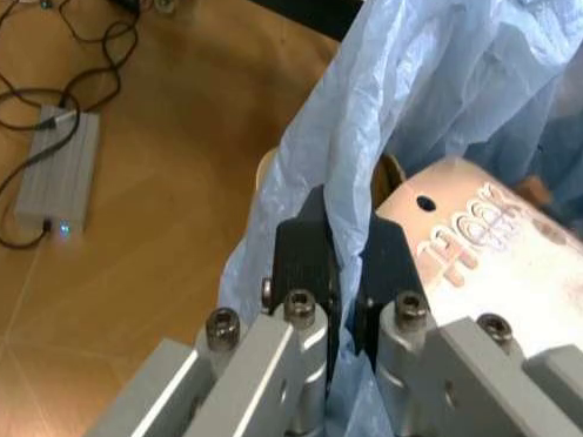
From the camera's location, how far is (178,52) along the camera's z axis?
1282mm

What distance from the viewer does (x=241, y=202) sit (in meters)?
1.112

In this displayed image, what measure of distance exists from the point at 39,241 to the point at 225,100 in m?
0.620

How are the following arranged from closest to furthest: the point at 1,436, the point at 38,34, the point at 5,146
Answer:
the point at 1,436, the point at 5,146, the point at 38,34

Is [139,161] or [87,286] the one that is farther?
[139,161]

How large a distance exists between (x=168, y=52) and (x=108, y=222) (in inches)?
20.75

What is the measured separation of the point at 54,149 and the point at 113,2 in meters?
0.534

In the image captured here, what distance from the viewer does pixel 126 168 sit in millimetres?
1033

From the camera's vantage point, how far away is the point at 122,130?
1.076 m

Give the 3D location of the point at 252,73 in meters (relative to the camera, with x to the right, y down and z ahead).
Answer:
(-0.140, -0.390, 1.364)

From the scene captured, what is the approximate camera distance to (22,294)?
823 millimetres

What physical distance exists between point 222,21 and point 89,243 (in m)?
0.824

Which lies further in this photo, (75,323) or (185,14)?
(185,14)

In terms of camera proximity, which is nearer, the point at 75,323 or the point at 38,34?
the point at 75,323

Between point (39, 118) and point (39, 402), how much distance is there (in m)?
0.555

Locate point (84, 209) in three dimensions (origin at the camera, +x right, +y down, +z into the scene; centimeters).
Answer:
(-48.5, -1.6, 90.1)

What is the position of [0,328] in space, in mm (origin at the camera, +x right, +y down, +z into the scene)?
(-588, 166, 783)

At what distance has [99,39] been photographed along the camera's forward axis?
3.887ft

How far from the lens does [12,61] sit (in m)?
1.048

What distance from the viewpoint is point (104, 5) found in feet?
4.109

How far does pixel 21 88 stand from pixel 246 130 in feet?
2.012

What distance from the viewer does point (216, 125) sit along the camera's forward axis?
1208 millimetres

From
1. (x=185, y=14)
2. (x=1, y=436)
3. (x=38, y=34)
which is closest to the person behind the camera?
(x=1, y=436)
